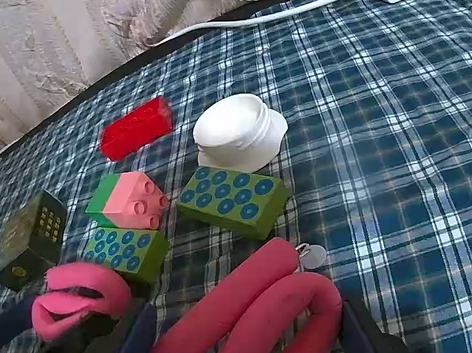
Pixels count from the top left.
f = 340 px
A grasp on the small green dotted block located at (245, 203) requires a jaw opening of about 1.3 inches.
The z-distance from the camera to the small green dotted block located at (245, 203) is 6.8 inches.
